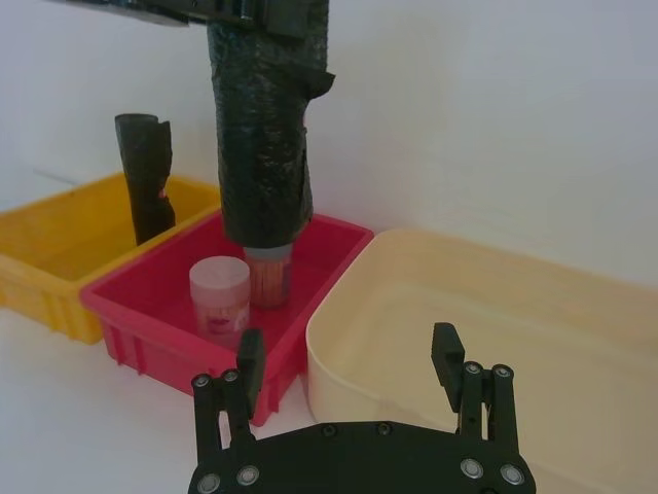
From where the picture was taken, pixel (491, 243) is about 43.6 centimeters away.
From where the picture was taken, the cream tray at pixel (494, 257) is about 43.3 centimeters away.
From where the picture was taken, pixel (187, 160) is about 54.9 centimeters away.
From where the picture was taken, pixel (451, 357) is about 15.4 centimeters away.
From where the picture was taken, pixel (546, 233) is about 41.1 centimeters away.
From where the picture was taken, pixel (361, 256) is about 39.4 centimeters away.
